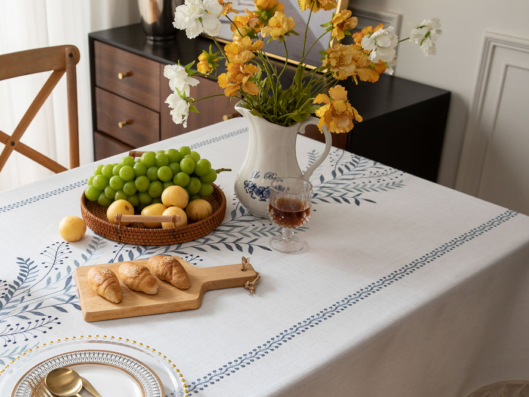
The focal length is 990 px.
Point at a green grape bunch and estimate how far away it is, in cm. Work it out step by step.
Location: (152, 177)
Endpoints: (87, 187), (229, 169)
Span in pixels = √((229 - 87)² + (187 - 169)²) = 143 px
Actual span ≈ 24.9 cm
Distance from the camera = focal length × actual span / span in pixels = 990 × 24.9 / 143 = 172.4 cm
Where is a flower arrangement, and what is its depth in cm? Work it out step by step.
Location: (268, 76)
Endpoints: (164, 68), (433, 52)
Span in pixels = √((433 - 164)² + (68 - 52)²) = 269 px
Actual span ≈ 42.7 cm
Distance from the camera = focal length × actual span / span in pixels = 990 × 42.7 / 269 = 157.1 cm
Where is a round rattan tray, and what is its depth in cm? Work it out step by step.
Location: (147, 233)
Endpoints: (87, 225), (223, 219)
Span in pixels = √((223 - 87)² + (225 - 219)²) = 136 px
Actual span ≈ 23.0 cm
Distance from the camera = focal length × actual span / span in pixels = 990 × 23.0 / 136 = 167.4 cm
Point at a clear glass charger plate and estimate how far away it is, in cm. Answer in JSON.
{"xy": [109, 377], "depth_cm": 137.2}
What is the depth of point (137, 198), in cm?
172.6
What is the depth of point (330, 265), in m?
1.597
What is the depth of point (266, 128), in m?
1.665
